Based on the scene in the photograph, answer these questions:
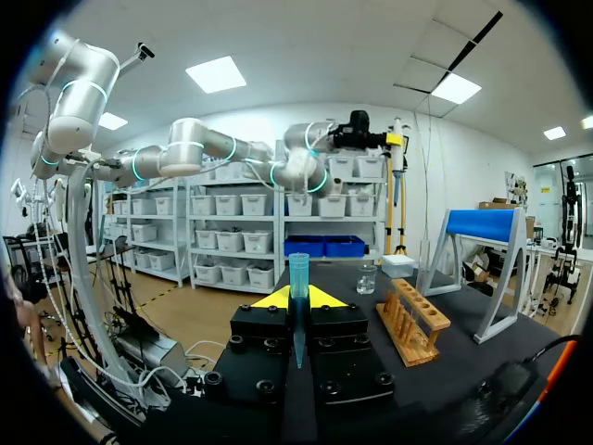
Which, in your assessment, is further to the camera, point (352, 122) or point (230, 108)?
point (230, 108)

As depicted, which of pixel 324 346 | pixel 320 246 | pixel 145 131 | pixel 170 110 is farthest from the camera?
pixel 145 131

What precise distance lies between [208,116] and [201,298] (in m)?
2.740

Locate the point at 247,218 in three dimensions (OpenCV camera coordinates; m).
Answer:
(-0.575, 0.021, 2.093)

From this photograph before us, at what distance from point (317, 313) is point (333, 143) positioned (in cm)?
50.2

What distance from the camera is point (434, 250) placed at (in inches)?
95.54

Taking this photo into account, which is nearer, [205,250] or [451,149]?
[205,250]

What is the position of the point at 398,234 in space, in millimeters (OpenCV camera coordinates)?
(1334, 240, 2407)

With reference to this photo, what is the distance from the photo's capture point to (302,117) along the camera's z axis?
8.353 feet

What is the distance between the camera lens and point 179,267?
2.194 meters

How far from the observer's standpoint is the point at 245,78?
190.2 centimetres

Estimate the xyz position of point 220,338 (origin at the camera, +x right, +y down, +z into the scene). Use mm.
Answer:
(-644, 993, 1265)

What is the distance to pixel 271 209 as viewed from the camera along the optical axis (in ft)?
7.571

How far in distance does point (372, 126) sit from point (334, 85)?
0.806 metres

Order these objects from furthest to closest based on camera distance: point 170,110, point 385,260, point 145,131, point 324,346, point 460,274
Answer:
1. point 145,131
2. point 170,110
3. point 385,260
4. point 460,274
5. point 324,346

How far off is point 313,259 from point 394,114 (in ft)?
7.915

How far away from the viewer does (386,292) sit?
55.5cm

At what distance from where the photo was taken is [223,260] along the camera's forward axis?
2.523m

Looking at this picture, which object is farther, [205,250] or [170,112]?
[170,112]

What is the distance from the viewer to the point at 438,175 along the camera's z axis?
2409 mm

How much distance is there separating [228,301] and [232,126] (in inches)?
95.98

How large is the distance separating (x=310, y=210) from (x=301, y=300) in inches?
78.13

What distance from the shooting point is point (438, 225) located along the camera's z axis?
7.932 ft
